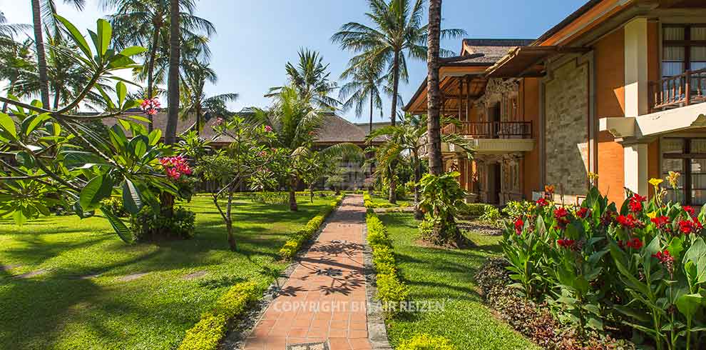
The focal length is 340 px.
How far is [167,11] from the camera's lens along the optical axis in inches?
562

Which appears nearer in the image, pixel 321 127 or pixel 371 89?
pixel 321 127

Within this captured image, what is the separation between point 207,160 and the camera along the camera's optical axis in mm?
6977

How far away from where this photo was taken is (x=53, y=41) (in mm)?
12625

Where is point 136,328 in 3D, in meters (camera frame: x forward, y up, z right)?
(3.80, -1.73, -2.44)

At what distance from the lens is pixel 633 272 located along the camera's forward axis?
3020 mm

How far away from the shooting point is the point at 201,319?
3803 mm

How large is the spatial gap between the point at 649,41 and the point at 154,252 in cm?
1263

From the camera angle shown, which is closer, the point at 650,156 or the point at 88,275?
the point at 88,275

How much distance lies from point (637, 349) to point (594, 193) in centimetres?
187

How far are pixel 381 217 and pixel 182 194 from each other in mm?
10364

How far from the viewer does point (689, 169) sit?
8.49m

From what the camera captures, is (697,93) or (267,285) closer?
(267,285)

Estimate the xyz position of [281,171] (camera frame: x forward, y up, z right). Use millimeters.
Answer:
(8258, 79, -1758)

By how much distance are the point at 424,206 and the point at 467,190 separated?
1236 centimetres

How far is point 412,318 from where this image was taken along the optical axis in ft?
13.1

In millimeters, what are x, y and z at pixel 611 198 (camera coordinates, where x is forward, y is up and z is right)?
(9055, -623, 6952)

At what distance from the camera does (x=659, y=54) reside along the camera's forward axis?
8.18 metres

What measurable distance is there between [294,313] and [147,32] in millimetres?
17977

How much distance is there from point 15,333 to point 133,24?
1663 cm

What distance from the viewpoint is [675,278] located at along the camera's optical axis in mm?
2730

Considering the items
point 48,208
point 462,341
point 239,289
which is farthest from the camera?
point 239,289

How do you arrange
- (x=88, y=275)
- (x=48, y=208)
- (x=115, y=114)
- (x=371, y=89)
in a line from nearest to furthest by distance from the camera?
(x=115, y=114) → (x=48, y=208) → (x=88, y=275) → (x=371, y=89)
